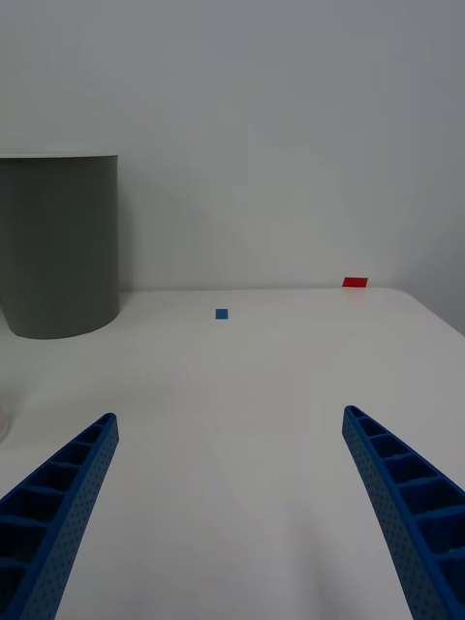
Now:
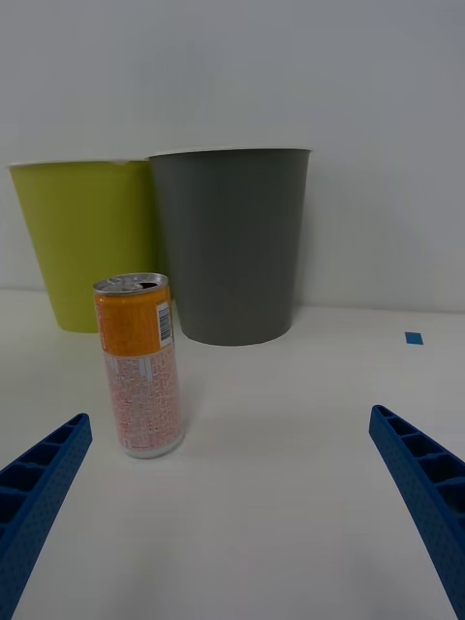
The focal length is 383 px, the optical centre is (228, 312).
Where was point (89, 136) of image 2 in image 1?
out of view
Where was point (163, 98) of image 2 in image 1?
out of view
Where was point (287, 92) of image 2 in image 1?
[92, 92]
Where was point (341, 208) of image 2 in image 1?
[155, 203]
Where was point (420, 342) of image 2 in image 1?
[226, 317]
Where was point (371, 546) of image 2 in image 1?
[157, 482]
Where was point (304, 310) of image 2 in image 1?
[132, 296]
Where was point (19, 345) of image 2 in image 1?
out of view
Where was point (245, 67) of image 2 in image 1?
[46, 61]
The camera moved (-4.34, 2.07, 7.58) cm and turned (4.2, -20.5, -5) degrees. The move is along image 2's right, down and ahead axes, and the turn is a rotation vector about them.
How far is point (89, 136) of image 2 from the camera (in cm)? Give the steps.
Match in image 1: out of view, so can't triangulate
Depth by eye ≈ 61.9 cm
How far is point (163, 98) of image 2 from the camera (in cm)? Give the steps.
Match in image 1: out of view, so can't triangulate
Depth by eye ≈ 57.1 cm
